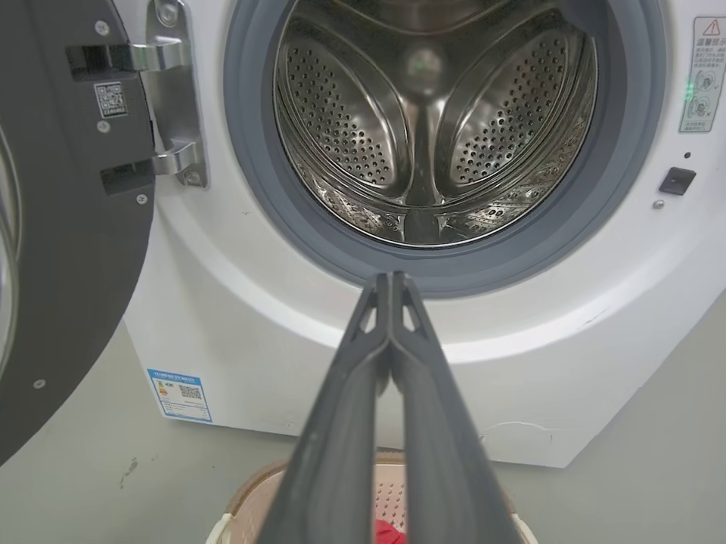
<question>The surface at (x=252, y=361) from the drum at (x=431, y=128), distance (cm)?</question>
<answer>47.7 cm or so.</answer>
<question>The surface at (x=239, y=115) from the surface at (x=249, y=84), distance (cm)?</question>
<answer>2.7 cm or so.</answer>
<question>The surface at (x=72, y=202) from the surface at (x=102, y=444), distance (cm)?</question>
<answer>45.7 cm or so.</answer>
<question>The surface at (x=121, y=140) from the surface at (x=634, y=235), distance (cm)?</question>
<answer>41.9 cm or so.</answer>
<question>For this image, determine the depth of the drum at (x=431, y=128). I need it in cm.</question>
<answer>Approximately 64.6 cm.</answer>
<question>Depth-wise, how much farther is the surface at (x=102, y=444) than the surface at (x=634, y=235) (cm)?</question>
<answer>Estimated 23.9 cm.</answer>
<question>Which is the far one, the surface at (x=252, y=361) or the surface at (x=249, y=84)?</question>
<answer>My answer is the surface at (x=252, y=361).</answer>
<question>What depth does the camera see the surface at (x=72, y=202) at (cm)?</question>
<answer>That's 25.4 cm.</answer>
